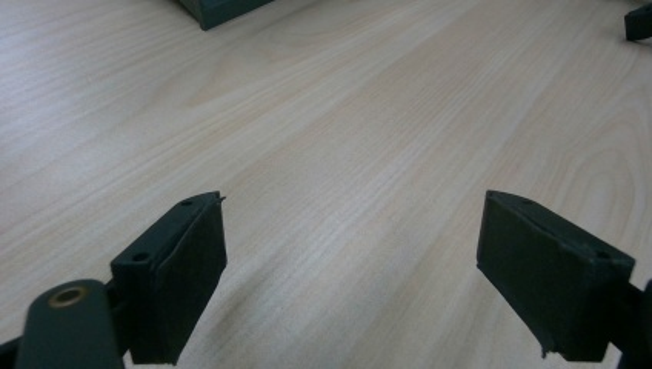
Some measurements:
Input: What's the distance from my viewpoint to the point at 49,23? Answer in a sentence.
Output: The photo places the point at 49,23 at a depth of 0.206 m.
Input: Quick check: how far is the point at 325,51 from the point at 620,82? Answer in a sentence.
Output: The estimated distance from the point at 620,82 to the point at 325,51 is 0.196 m.
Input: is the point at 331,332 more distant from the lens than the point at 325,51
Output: No
